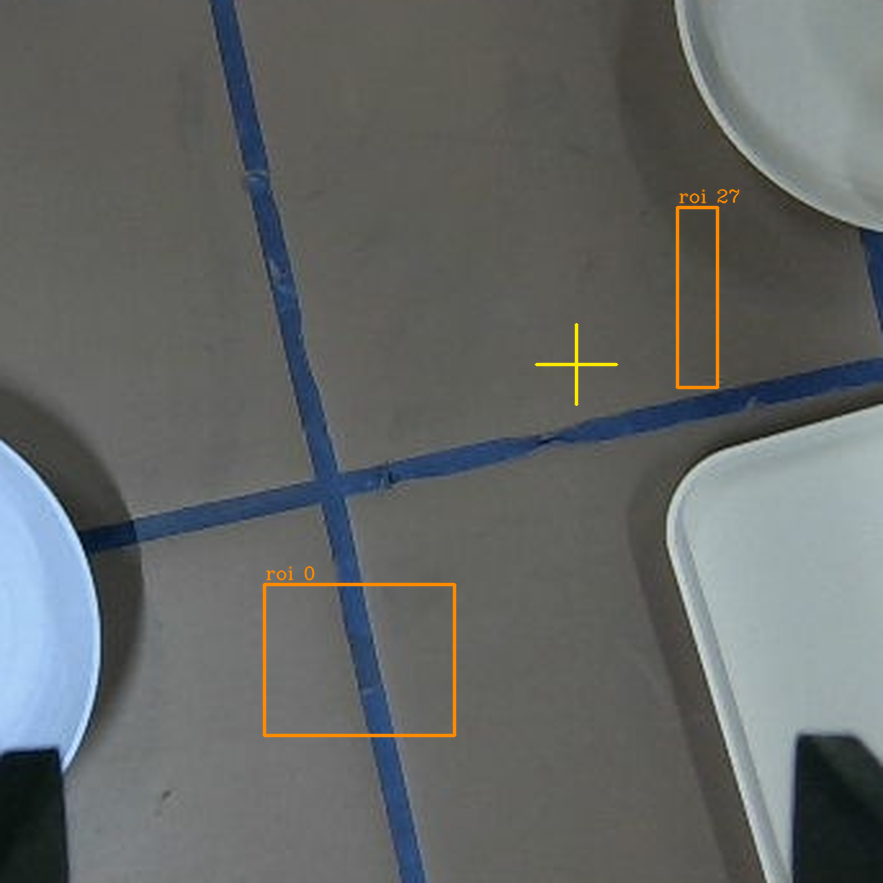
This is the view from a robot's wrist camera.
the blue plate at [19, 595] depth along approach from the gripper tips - 33.1 cm
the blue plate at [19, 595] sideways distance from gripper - 14.3 cm left
